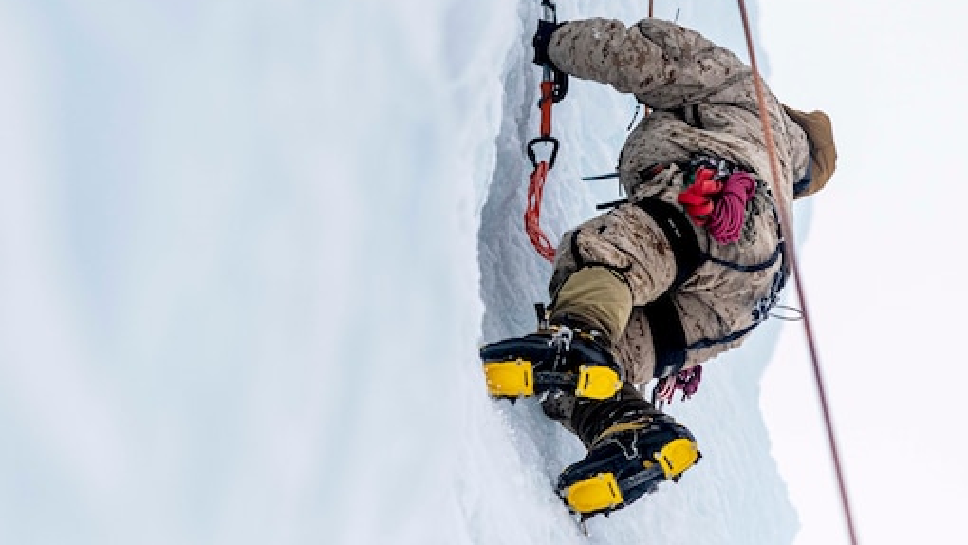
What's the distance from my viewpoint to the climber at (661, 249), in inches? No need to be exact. 155in or so.
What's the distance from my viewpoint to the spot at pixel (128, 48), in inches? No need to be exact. 75in or so.
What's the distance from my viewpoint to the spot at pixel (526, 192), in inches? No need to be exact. 180in or so.
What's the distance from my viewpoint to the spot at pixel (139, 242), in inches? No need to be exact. 75in or so.
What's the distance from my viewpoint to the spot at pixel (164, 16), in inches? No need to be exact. 77in or so.
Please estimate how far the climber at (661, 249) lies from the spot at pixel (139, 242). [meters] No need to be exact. approx 2.34m
